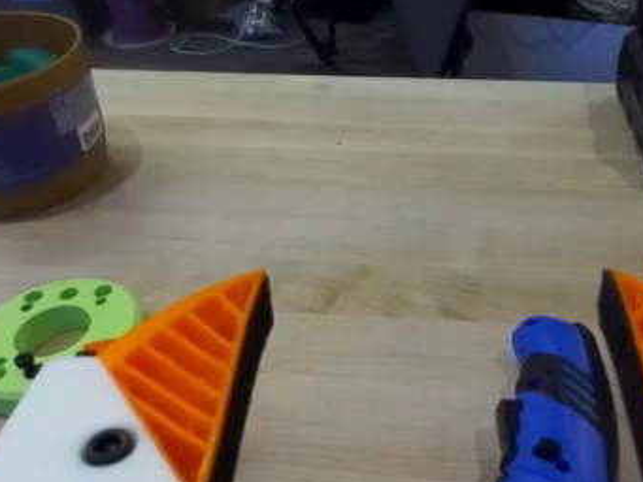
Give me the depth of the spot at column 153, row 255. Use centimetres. 46.9
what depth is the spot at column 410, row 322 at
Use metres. 0.395
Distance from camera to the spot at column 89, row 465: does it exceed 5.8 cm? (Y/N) Y
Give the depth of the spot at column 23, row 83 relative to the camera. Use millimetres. 461
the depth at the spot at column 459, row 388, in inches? 13.9
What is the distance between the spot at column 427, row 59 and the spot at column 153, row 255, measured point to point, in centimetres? 92.5
